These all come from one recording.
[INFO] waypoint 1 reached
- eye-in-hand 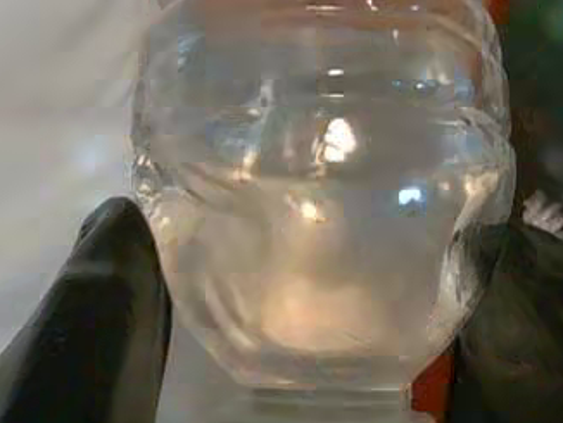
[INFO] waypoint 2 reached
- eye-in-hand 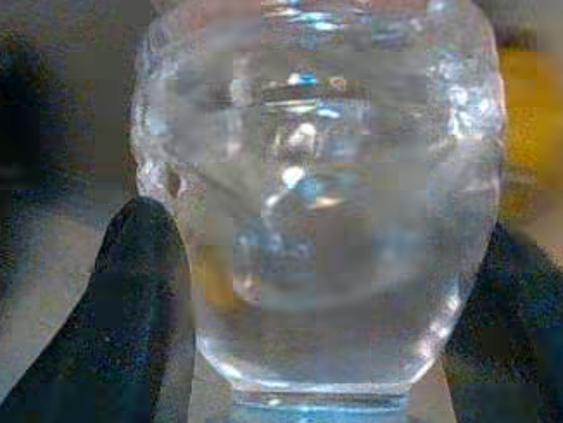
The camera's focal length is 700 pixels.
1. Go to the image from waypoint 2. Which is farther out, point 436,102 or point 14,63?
Point 14,63
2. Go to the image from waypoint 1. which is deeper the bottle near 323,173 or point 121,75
Point 121,75
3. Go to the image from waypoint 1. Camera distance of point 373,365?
3.5 in
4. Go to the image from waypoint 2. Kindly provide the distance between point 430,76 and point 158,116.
1.4 in
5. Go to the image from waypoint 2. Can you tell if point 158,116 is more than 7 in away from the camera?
No
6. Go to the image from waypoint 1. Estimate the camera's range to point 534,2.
6.0 in
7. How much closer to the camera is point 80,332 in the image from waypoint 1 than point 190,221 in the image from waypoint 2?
1.0 in
